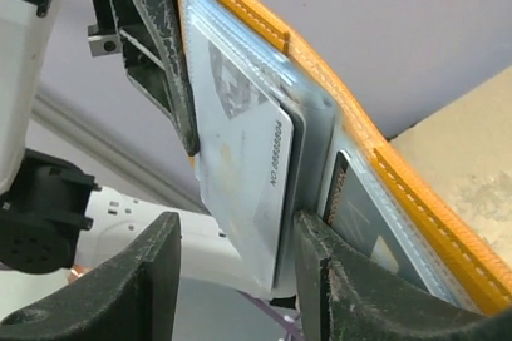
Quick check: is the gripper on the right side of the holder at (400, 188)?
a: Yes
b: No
b
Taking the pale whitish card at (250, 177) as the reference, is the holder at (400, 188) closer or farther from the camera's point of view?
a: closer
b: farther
a
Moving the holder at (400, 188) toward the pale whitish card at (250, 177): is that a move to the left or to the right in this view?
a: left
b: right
a
